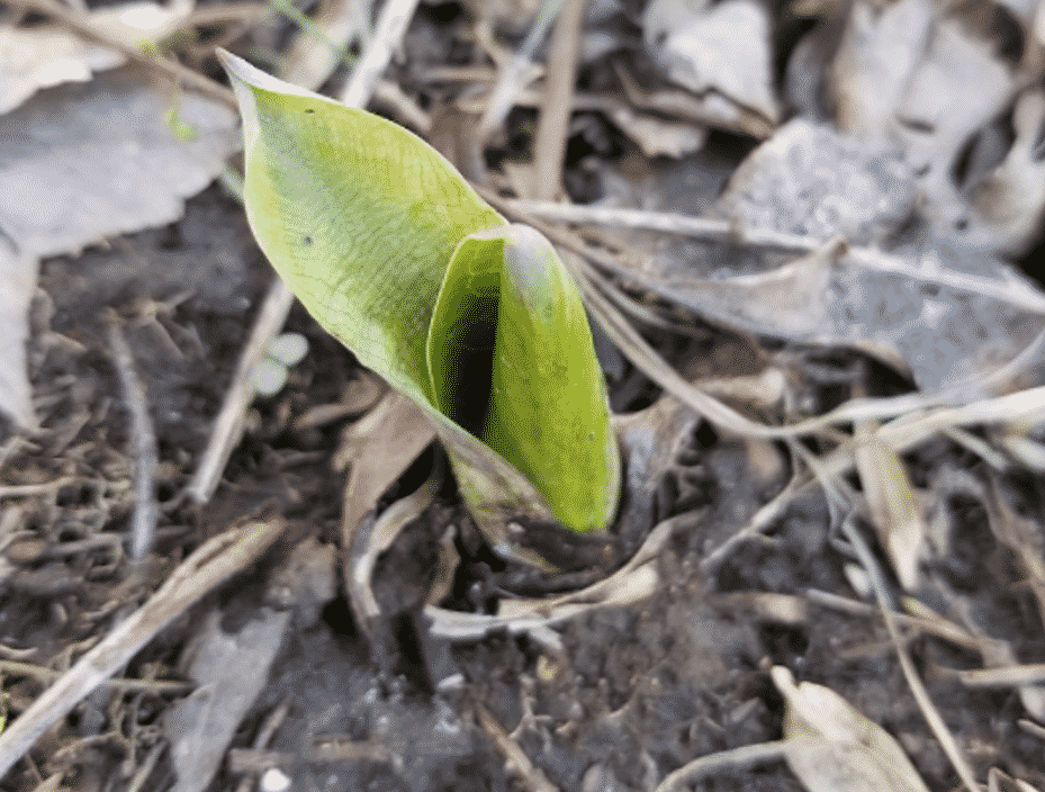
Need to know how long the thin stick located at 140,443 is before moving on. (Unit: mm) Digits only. 32
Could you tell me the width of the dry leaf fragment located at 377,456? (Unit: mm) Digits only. 9
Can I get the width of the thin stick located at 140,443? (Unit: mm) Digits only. 3
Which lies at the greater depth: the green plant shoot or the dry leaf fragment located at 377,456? dry leaf fragment
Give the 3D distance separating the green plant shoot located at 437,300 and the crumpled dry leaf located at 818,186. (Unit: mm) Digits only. 78
